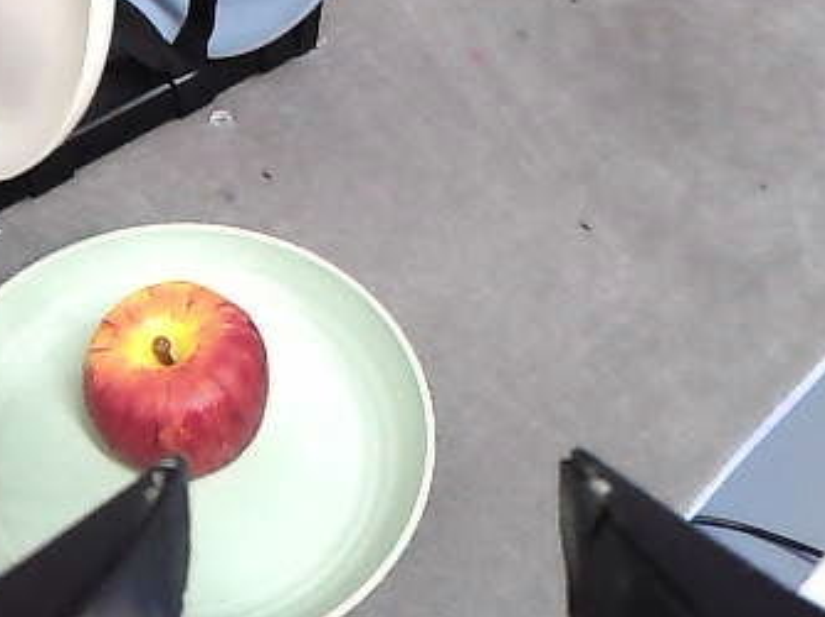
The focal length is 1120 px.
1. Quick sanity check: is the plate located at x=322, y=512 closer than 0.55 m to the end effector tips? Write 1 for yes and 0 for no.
1
